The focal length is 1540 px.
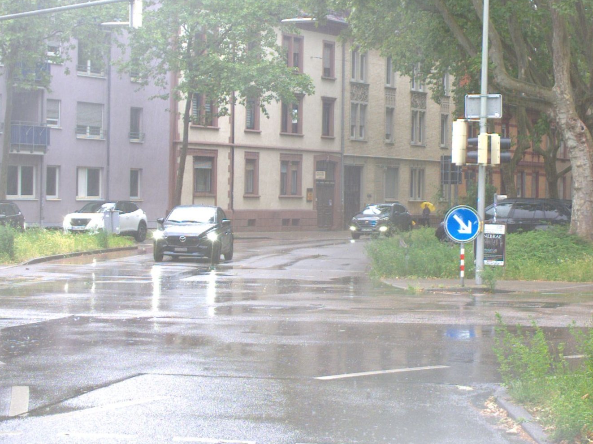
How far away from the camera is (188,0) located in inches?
2624

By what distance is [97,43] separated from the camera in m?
56.5

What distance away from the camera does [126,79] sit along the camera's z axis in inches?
2720

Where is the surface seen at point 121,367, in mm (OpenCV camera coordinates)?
(-1456, 1202, 12750)

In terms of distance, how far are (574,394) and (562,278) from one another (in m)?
21.2

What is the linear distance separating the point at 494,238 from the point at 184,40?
1506 inches

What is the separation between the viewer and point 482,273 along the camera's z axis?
32.1m

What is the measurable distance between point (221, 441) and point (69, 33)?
47319mm

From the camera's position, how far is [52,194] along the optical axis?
65.0 metres

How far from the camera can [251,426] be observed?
995cm

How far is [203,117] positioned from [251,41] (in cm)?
415

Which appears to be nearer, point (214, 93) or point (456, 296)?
point (456, 296)

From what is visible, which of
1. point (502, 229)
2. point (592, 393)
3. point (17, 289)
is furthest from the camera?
point (17, 289)

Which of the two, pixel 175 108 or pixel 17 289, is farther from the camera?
pixel 175 108

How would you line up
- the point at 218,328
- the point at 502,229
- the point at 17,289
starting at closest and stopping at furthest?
the point at 218,328 < the point at 502,229 < the point at 17,289

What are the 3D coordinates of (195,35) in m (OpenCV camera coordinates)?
(-4.17, -7.66, 63.41)

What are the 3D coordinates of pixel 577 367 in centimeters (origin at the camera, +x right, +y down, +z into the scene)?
(213, 110, 1167)

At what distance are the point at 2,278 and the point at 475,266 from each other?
30.8 feet

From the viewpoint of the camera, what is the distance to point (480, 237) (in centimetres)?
2765

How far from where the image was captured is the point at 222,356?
46.1 ft

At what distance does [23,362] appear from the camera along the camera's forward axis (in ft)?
98.6

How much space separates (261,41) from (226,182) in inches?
392

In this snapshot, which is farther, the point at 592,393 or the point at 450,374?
the point at 450,374
